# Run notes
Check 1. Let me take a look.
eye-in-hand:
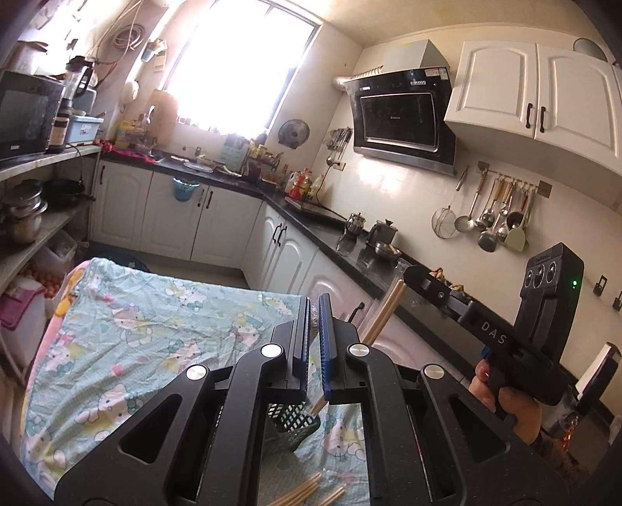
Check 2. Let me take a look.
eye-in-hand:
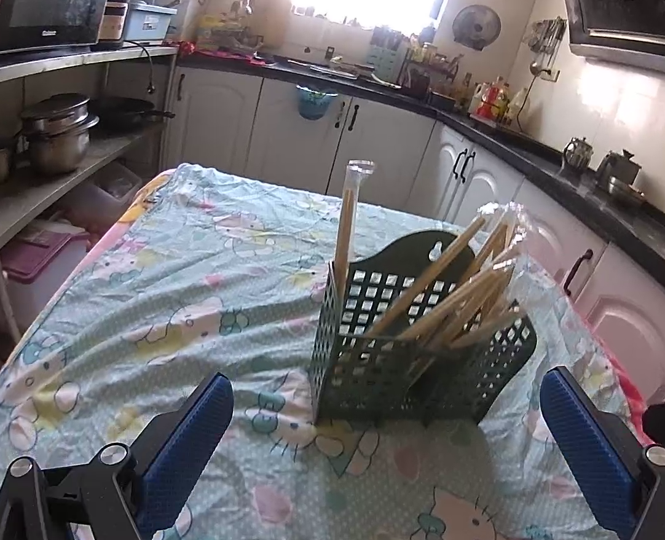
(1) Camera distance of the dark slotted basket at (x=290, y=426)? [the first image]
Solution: ~26.9 centimetres.
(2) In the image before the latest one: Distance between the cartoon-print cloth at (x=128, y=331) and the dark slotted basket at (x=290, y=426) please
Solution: ~36.5 centimetres.
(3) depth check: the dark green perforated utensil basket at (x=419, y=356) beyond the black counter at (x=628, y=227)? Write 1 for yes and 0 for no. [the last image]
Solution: 0
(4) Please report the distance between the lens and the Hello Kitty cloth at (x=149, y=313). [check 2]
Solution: ~35.9 centimetres.
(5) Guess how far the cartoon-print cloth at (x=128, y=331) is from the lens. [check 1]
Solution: ~36.5 centimetres.
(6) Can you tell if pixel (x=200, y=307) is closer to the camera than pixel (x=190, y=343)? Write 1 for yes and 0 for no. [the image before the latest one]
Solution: 0
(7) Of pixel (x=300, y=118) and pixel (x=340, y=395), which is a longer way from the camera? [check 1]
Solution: Pixel (x=300, y=118).
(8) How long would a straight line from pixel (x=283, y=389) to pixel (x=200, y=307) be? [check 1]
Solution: ~56.8 centimetres.
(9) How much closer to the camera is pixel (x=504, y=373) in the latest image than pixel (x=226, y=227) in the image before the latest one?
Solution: 134.6 centimetres.
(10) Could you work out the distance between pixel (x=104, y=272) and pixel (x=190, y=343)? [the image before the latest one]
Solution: ~31.7 centimetres.
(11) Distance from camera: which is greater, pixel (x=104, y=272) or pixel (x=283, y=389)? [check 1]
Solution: Pixel (x=104, y=272).
